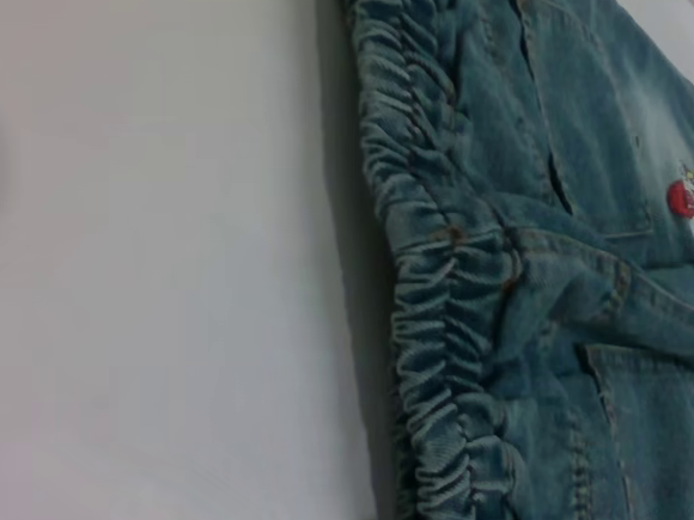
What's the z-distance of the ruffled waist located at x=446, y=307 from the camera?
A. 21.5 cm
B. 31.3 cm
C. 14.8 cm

A

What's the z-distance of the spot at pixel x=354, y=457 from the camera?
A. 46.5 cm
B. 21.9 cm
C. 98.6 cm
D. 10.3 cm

B

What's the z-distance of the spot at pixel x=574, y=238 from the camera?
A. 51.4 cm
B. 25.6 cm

B

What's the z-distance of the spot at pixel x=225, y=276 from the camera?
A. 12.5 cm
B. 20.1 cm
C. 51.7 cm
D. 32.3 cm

B

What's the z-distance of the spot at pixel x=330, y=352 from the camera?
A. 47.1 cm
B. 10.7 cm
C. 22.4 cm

C

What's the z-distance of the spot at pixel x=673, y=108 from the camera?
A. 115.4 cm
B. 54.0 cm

B

